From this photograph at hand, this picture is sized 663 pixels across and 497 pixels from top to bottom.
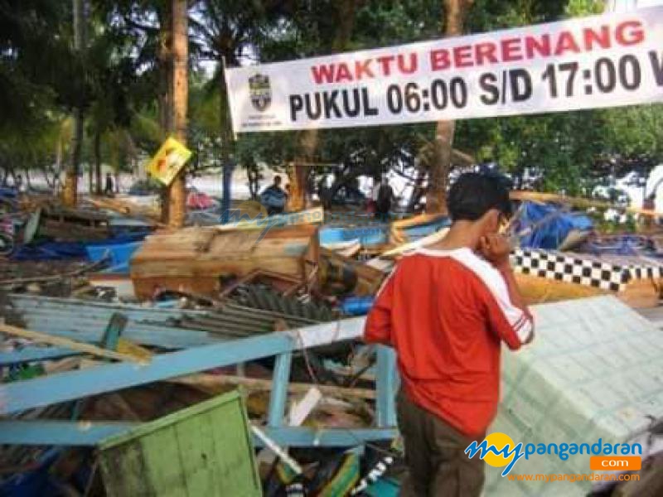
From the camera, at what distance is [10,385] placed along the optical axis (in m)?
2.96

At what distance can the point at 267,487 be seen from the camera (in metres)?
3.62

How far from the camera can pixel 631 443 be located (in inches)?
130

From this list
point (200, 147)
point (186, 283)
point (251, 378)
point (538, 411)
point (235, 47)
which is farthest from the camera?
point (200, 147)

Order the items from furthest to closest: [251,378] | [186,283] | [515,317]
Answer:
[186,283], [251,378], [515,317]

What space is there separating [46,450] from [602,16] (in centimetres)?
546

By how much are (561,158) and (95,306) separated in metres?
17.2

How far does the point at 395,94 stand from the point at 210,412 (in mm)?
5127

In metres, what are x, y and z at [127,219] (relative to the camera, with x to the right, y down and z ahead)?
(-4.56, -0.64, 16.75)

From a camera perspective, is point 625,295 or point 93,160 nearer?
point 625,295

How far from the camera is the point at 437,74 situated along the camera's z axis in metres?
7.26

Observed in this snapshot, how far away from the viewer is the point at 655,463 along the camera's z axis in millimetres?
3480

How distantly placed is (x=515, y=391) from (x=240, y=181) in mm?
58391

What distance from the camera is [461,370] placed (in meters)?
2.54

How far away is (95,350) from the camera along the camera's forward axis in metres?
3.36

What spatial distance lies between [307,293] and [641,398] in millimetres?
3593

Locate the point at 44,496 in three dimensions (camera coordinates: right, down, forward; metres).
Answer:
(-1.36, 1.18, 3.55)

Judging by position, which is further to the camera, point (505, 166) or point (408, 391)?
point (505, 166)

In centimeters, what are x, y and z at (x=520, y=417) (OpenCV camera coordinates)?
(88, 79, 349)

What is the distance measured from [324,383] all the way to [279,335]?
0.88 metres

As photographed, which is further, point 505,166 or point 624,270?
point 505,166

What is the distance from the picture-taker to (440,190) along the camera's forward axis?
11.2 m

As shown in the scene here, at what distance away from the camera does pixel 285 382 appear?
3617 millimetres
